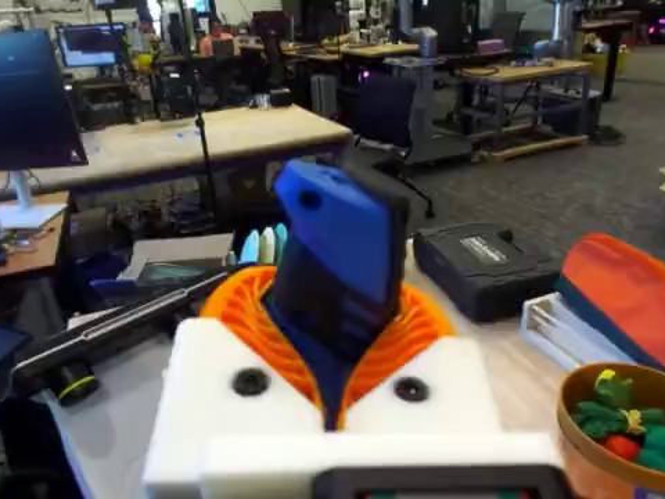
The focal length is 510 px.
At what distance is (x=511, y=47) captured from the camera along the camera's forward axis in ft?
16.640

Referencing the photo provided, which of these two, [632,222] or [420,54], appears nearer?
[632,222]

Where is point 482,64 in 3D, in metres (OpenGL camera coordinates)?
(1.436, 1.773, -4.846)

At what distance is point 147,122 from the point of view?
2.232m

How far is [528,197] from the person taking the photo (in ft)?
11.751

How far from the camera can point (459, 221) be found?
327.4cm

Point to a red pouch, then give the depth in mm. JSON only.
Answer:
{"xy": [642, 312], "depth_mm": 591}

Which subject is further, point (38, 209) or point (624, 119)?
point (624, 119)

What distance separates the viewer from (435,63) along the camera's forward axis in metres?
4.485

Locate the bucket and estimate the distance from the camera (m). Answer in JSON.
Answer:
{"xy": [642, 417], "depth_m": 0.487}

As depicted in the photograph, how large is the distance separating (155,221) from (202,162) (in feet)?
3.903

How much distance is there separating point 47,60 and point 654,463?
4.297ft

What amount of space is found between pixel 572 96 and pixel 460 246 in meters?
4.934

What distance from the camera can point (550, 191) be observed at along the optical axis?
3641 mm

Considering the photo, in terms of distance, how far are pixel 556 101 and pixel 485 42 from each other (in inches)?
37.08

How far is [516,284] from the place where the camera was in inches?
29.92

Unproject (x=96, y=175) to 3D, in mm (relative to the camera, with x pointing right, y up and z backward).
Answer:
(-741, 233, -1568)

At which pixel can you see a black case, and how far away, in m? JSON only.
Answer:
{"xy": [482, 264], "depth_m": 0.801}

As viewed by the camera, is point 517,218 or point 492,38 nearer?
point 517,218

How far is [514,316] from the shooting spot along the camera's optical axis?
77.3cm
